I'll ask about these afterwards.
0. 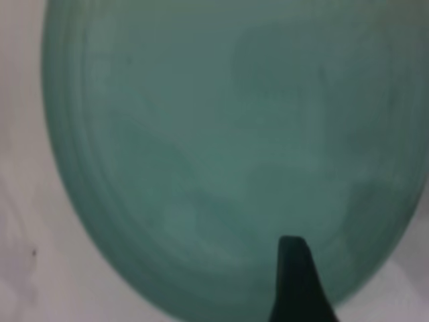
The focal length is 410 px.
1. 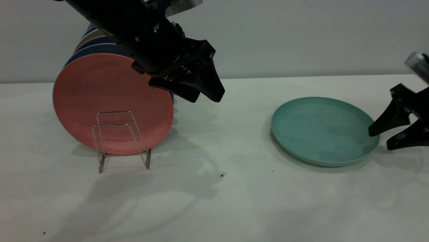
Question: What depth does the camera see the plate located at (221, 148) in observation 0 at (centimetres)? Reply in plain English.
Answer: The plate located at (221, 148) in observation 0 is at a depth of 19.9 cm.

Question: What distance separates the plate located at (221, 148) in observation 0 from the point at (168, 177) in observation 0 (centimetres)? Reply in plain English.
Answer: Between the plate located at (221, 148) in observation 0 and the point at (168, 177) in observation 0, the distance is 4.1 cm.

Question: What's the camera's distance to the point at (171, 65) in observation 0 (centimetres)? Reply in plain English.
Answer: From where the picture was taken, the point at (171, 65) in observation 0 is about 20.8 cm away.

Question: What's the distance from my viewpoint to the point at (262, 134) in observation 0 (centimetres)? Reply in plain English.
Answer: The point at (262, 134) in observation 0 sits 18.3 cm from the camera.

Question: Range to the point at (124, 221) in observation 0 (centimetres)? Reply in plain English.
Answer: The distance between the lens and the point at (124, 221) in observation 0 is 25.2 cm.

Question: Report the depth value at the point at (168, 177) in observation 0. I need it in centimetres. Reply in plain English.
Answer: In camera coordinates, the point at (168, 177) in observation 0 has a depth of 22.4 cm.

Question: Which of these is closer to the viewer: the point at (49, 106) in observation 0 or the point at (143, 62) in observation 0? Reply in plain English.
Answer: The point at (49, 106) in observation 0 and the point at (143, 62) in observation 0 differ in depth, and the closer of them is the point at (143, 62) in observation 0.

